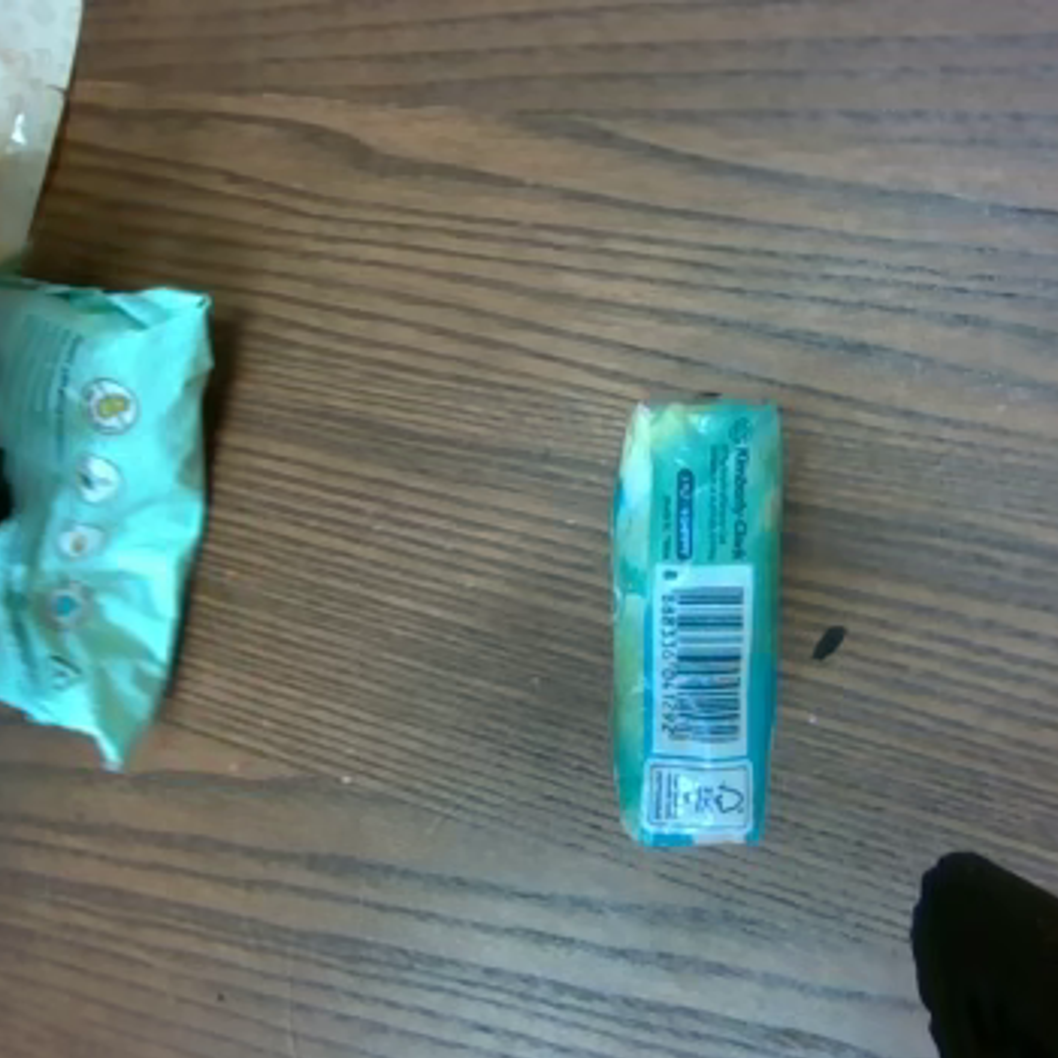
<question>Give your best guess for how wide the mint-green packet seen at 702,470 is. [cm]</question>
<answer>2.6 centimeters</answer>
<question>The white label seen at 702,593: how wide, in cm?</question>
<answer>1.6 centimeters</answer>
<question>Give me a length estimate for the mint-green packet seen at 702,470. [cm]</question>
<answer>7.3 centimeters</answer>
<question>Quick one: depth of the white label seen at 702,593, in cm?</question>
<answer>16.0 centimeters</answer>
<question>length the white label seen at 702,593 please
[cm]</question>
<answer>3.1 centimeters</answer>
<question>Give me the depth of the mint-green packet seen at 702,470. [cm]</question>
<answer>15.9 centimeters</answer>
